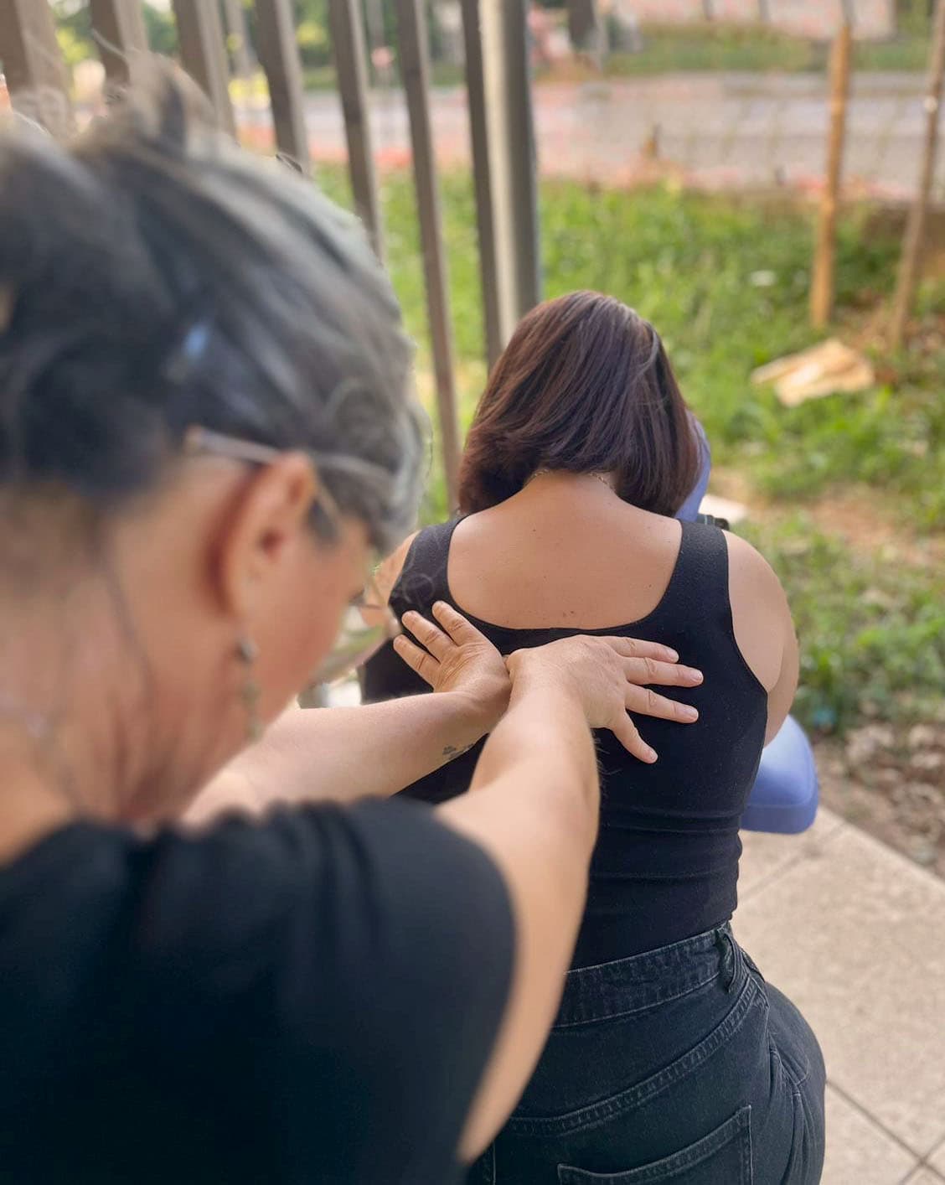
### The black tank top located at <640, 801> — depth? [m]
1.89

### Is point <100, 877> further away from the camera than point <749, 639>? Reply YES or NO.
NO.

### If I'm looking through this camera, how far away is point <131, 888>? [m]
1.23

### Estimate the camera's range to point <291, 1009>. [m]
1.23

